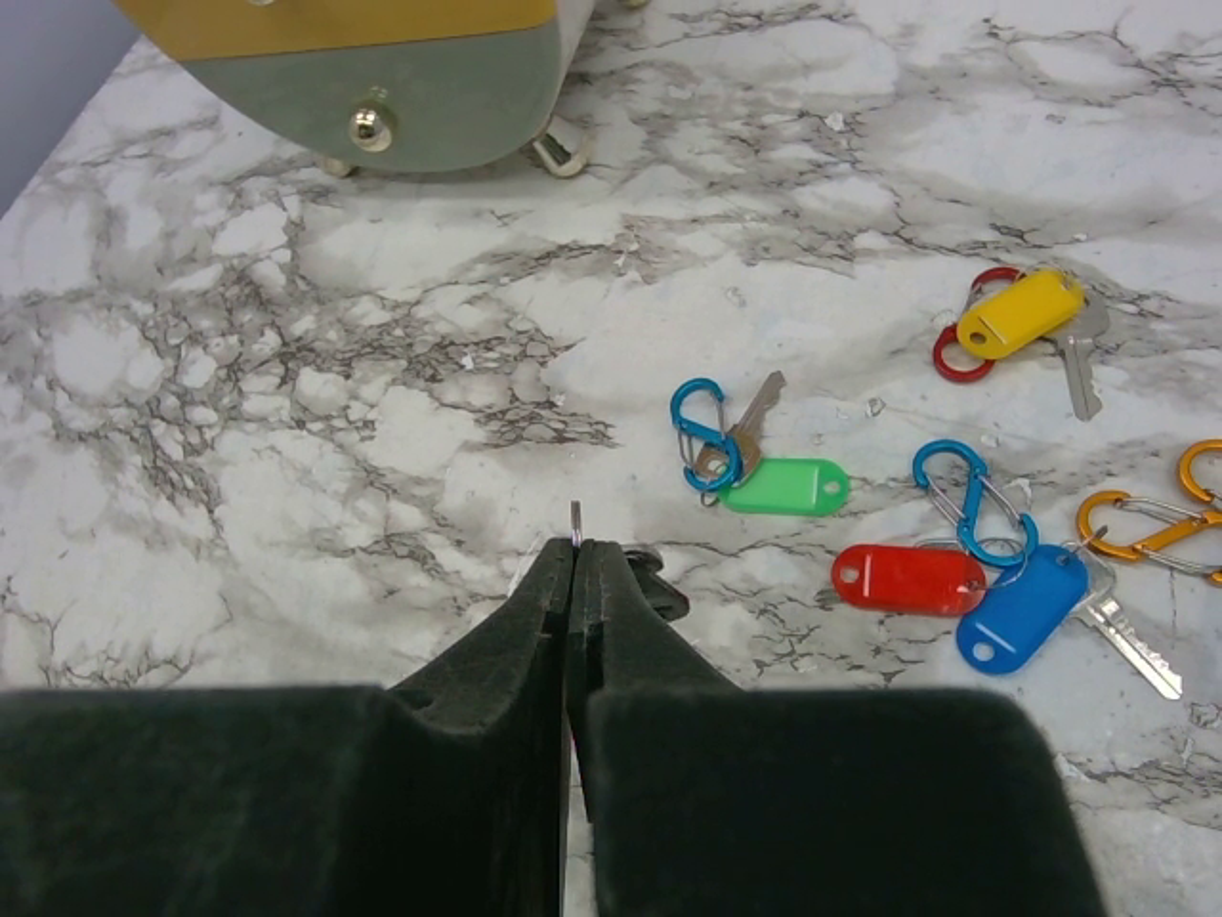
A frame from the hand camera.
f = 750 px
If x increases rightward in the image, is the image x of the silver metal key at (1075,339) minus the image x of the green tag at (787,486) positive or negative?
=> positive
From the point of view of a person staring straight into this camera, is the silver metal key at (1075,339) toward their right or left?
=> left
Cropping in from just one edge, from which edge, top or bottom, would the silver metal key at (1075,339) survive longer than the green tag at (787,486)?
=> bottom
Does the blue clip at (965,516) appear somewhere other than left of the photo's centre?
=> yes
